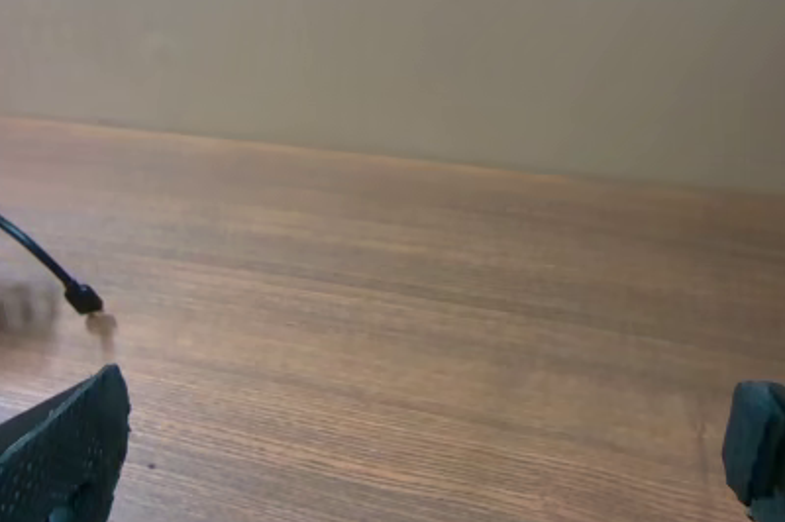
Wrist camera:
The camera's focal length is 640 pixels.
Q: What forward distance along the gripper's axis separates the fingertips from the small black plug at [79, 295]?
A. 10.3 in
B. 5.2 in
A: A
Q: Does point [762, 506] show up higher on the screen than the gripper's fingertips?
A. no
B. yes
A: A
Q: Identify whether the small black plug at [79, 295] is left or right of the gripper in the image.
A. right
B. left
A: B
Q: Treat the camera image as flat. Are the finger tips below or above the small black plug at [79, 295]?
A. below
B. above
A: A
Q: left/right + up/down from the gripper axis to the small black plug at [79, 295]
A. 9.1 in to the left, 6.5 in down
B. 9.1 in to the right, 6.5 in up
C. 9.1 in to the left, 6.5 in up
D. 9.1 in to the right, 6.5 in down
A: A
